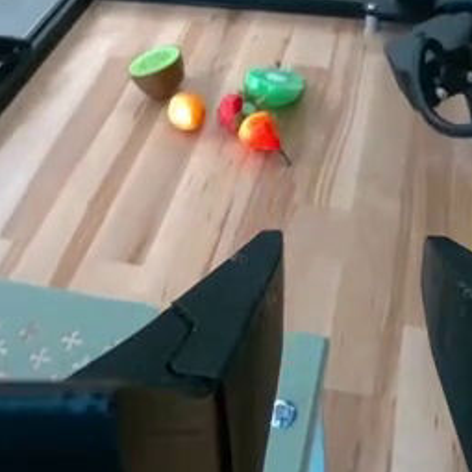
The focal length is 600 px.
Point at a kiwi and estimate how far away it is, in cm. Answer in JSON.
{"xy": [156, 67], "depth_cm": 51.8}
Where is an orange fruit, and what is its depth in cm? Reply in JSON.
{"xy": [186, 106], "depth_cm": 49.8}
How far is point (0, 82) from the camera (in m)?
0.55
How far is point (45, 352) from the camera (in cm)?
20.3
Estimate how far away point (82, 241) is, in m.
0.43
